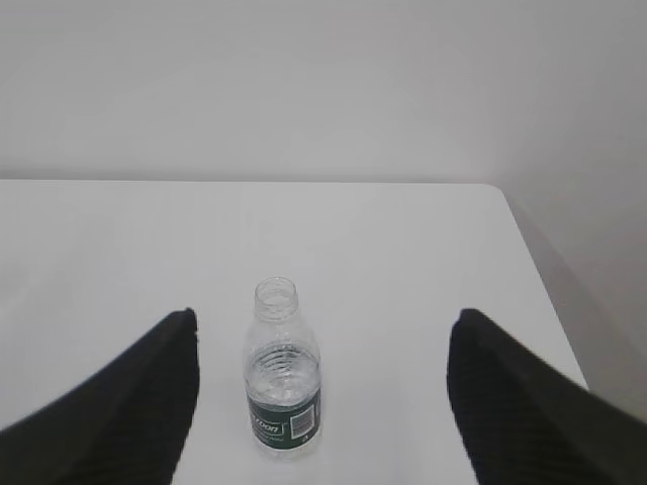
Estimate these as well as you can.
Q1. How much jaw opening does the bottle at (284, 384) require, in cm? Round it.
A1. Approx. 6 cm

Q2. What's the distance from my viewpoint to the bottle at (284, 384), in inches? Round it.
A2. Approx. 14 in

